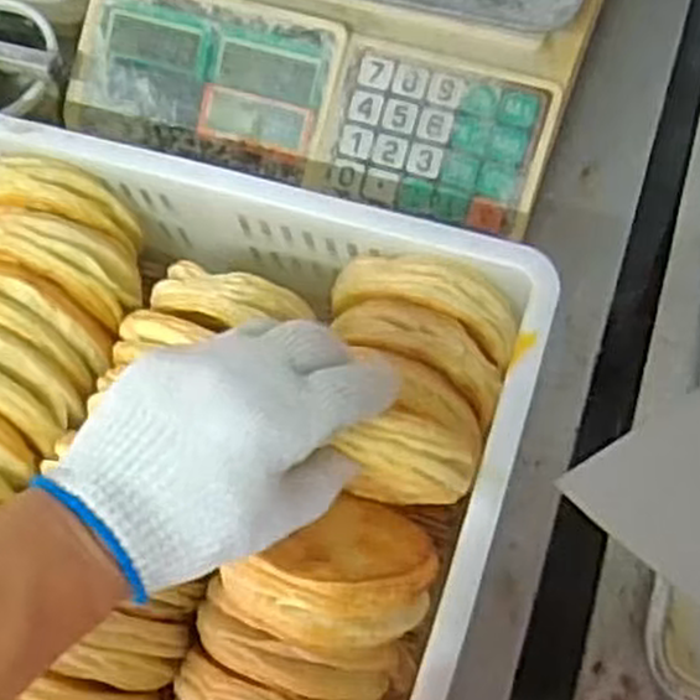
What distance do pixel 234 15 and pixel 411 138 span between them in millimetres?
152

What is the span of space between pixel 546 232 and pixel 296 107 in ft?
0.643

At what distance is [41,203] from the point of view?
1.964 ft

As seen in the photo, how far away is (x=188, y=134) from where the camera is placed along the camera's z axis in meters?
0.684

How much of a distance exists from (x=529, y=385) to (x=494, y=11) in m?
0.251

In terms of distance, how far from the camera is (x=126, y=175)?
1.999ft

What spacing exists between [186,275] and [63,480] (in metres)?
0.203

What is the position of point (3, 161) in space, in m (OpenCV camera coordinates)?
(-0.217, -0.118, 0.603)

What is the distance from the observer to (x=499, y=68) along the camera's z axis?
0.630 m

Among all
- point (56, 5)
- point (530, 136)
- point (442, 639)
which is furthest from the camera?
point (56, 5)

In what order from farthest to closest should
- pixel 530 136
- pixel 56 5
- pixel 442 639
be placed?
pixel 56 5 > pixel 530 136 > pixel 442 639

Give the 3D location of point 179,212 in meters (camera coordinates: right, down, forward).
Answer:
(-0.109, -0.088, 0.619)

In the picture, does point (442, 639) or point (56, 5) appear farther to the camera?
point (56, 5)

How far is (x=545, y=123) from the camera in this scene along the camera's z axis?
62.2 cm

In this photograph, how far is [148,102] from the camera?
68.8 cm

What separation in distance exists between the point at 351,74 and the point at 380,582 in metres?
0.351

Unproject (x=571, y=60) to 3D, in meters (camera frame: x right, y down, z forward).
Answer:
(0.141, -0.185, 0.623)

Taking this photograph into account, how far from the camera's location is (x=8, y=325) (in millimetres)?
564

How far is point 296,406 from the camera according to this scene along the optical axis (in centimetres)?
40.4

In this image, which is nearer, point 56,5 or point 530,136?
point 530,136

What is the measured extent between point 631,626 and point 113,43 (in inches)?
20.54

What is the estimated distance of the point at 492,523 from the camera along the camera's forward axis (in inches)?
19.24
